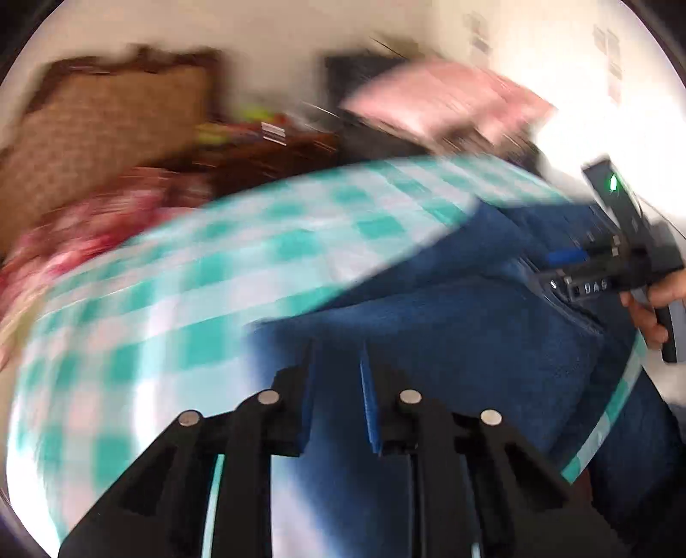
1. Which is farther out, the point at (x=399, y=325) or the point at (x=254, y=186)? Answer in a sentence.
Between the point at (x=254, y=186) and the point at (x=399, y=325), the one that lies farther from the camera is the point at (x=254, y=186).
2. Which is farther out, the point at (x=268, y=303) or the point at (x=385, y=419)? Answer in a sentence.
Between the point at (x=385, y=419) and the point at (x=268, y=303), the one that lies farther from the camera is the point at (x=268, y=303).
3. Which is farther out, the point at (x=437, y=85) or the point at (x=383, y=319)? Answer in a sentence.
Between the point at (x=383, y=319) and the point at (x=437, y=85), the one that lies farther from the camera is the point at (x=437, y=85).
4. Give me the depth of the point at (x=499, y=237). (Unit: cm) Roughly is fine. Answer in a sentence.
Seen from the camera, the point at (x=499, y=237) lies at a depth of 31 centimeters.
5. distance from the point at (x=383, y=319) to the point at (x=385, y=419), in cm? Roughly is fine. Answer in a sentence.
The point at (x=385, y=419) lies at a distance from the point at (x=383, y=319) of about 16 centimeters.
